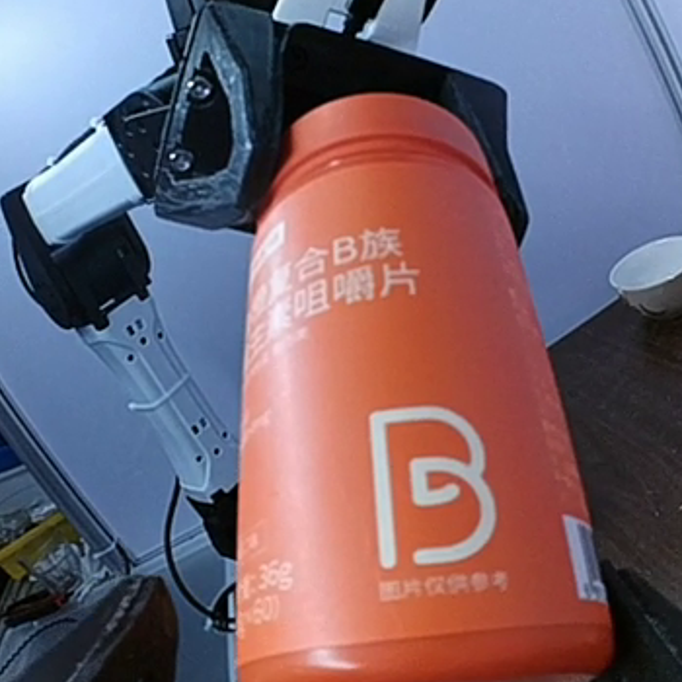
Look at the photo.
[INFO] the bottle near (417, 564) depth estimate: 2.7 in
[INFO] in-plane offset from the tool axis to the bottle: Right: 0.2 in / up: 1.1 in
